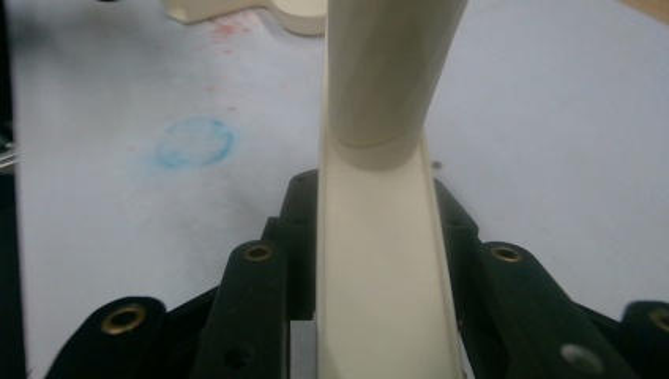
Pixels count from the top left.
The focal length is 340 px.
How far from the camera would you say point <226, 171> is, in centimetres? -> Looks like 21.1 cm.
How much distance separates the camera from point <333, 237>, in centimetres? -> The depth is 8.0 cm.
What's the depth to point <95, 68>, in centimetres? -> Roughly 27.0 cm from the viewpoint.
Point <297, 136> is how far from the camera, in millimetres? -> Estimated at 225 mm.
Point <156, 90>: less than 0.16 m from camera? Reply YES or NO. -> NO
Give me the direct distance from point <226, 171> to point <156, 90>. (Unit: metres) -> Around 0.100 m.
